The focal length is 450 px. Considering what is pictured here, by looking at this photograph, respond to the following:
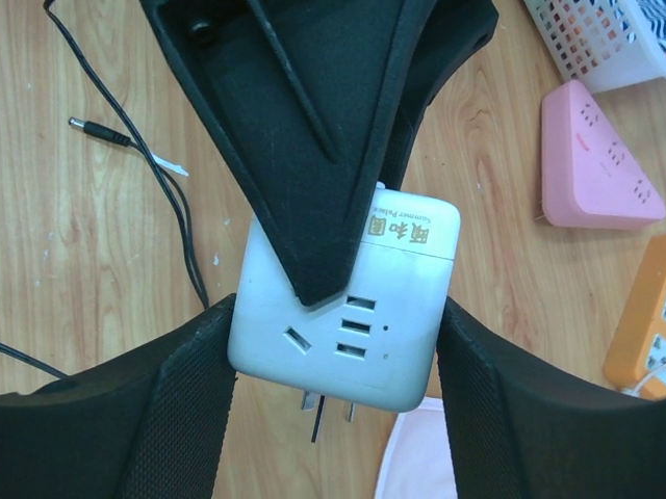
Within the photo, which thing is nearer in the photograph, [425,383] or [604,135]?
[425,383]

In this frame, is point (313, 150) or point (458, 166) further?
point (458, 166)

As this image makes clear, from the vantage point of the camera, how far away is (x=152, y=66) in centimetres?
29.9

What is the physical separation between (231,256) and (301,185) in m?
0.196

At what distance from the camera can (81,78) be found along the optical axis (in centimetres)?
28.5

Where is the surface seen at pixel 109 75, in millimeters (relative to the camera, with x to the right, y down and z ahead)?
(-142, -111, 290)

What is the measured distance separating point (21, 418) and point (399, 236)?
8.3 centimetres

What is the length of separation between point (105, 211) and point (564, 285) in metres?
0.357

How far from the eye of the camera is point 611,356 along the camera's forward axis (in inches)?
14.77

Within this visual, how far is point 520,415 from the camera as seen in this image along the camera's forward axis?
0.068 metres

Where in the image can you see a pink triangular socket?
(596, 156)

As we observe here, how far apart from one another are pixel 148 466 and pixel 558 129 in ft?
1.282

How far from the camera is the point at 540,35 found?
417mm

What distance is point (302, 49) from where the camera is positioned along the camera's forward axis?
0.103 meters

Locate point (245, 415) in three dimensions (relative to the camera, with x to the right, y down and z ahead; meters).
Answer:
(-0.054, 0.103, 0.281)

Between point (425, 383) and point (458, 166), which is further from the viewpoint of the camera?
point (458, 166)

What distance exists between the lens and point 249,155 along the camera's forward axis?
0.109m

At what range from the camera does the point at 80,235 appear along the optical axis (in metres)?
0.270
